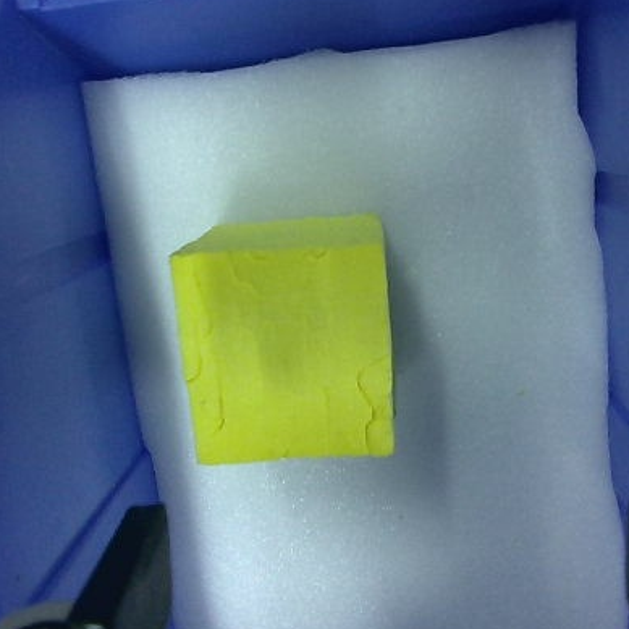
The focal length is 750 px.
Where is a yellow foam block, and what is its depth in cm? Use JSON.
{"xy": [282, 299], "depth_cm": 20.5}
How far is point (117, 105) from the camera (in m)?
0.260
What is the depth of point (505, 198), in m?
0.257
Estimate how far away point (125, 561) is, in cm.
12.0
